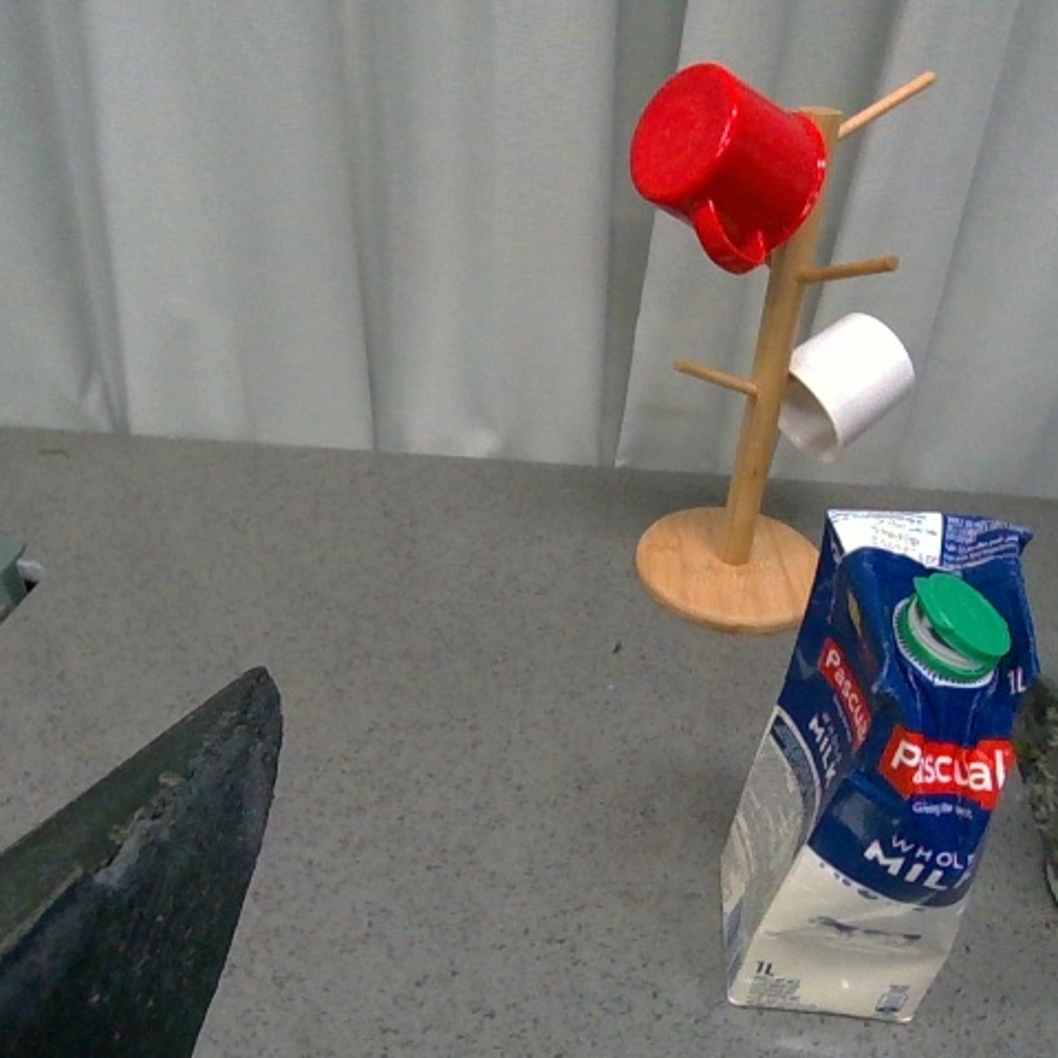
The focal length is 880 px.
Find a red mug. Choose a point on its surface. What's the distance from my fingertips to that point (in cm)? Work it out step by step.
Where the fingertips would meet: pixel (648, 702), depth ≈ 10.2 cm
Red mug: pixel (732, 164), depth ≈ 39.4 cm
Ahead = object depth - fingertip depth = 39.4 - 10.2 = 29.2 cm
Right of the fingertips ≈ 6.8 cm
Down from the fingertips ≈ -18.9 cm
Distance = √(ahead² + right² + down²) = √(29.2² + 6.8² + (-18.9)²) = 35.4 cm
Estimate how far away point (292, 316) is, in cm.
66.4
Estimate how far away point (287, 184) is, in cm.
61.0
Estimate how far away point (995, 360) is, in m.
0.660
